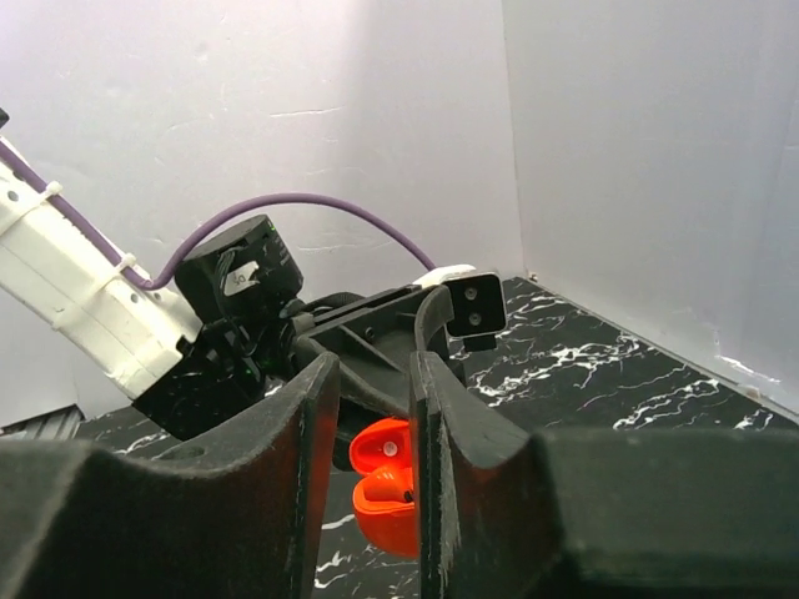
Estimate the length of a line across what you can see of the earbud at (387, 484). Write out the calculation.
True size ≈ 1.2 cm
Edge pixels: (387, 466), (387, 501)
Size in pixels = 501 - 466 = 35 px
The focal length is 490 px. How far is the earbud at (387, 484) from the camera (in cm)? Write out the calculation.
Depth = focal length * true size / size in pixels = 490 * 1.2 / 35 = 16.8 cm
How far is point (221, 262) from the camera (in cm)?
29.5
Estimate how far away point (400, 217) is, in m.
0.766
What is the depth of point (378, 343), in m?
0.261
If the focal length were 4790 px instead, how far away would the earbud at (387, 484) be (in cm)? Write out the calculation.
Depth = focal length * true size / size in pixels = 4790 * 1.2 / 35 = 164.2 cm
